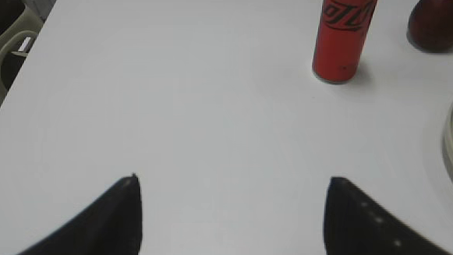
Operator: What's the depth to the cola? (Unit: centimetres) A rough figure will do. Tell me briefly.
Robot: Maybe 39 centimeters.
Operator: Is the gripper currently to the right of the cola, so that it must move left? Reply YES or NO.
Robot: NO
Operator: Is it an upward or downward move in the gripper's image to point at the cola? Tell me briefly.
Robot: Up.
